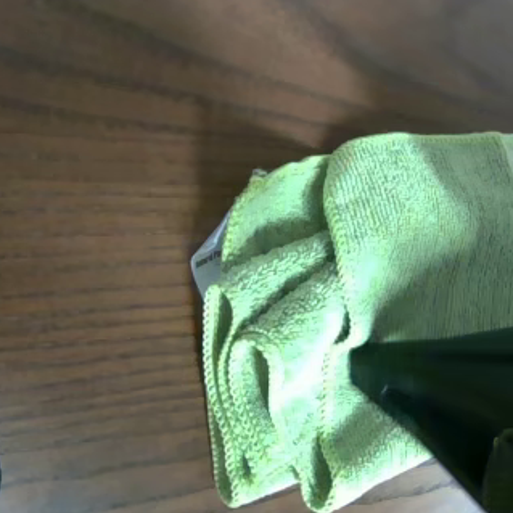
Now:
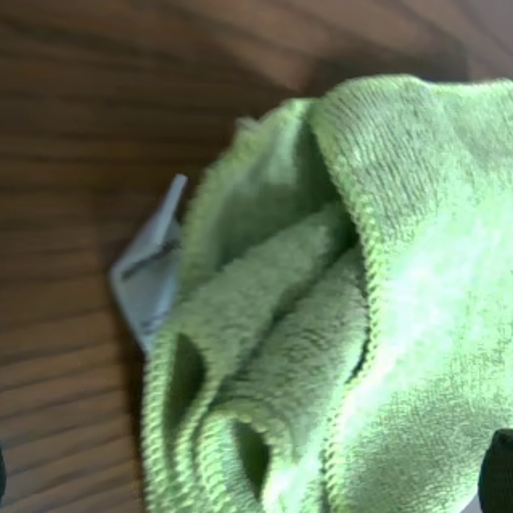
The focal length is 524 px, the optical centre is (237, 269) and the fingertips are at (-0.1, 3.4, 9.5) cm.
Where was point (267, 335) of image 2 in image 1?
[275, 301]
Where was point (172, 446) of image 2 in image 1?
[219, 363]
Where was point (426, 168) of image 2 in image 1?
[394, 202]
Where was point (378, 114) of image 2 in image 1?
[363, 165]
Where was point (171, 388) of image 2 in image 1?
[216, 329]
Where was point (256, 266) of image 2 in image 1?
[272, 257]
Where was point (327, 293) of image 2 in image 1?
[317, 279]
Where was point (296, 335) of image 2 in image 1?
[291, 301]
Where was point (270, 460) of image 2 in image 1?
[268, 371]
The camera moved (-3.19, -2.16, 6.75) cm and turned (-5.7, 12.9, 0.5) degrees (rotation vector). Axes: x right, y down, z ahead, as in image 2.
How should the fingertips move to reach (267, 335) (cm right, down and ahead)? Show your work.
In image 1: (275, 301)
Lens distortion: small
Without the rotation = (275, 301) rotated by (5.7, -12.9, -0.5) degrees = (156, 249)
Parallax in x = 156 - 267 = -111 px
Pixels from centre = 156 - 237 = -81 px
Depth = (focal length × move right - pixels from centre × move ahead) / parallax = (524 × (-3.19) - (-81) × 6.75) / (-111) = (-1671.56 - (-546.75)) / (-111) = -1124.81 / (-111) = 10.1 cm
Right of the camera = (x - centre x) × depth / focal length = (267 - 237) × 10.1 / 524 = 0.6 cm
Down from the camera = (y - centre y) × depth / focal length = (335 - 269) × 10.1 / 524 = 1.3 cm
Offset = (right, down, depth) - fingertips = (0.6, 1.3, 10.1) - (-0.1, 3.4, 9.5) = (0.7, -2.1, 0.6) cm
If I closed now, would that point be between the fingertips? maybe
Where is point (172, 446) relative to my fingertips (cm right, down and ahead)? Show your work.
In image 1: (219, 363)
Lens distortion: small
Without the rotation = (219, 363) rotated by (5.7, -12.9, -0.5) degrees = (99, 313)
Parallax in y = 313 - 446 = -133 px
Pixels from centre = 313 - 269 = 44 px
Depth = (focal length × move down - pixels from centre × move ahead) / parallax = (524 × (-2.16) - 44 × 6.75) / (-133) = (-1131.84 - 297) / (-133) = -1428.84 / (-133) = 10.7 cm
Right of the camera = (x - centre x) × depth / focal length = (172 - 237) × 10.7 / 524 = -1.3 cm
Down from the camera = (y - centre y) × depth / focal length = (446 - 269) × 10.7 / 524 = 3.6 cm
Offset = (right, down, depth) - fingertips = (-1.3, 3.6, 10.7) - (-0.1, 3.4, 9.5) = (-1.2, 0.2, 1.2) cm
If I closed now, would that point be between the fingertips? maybe
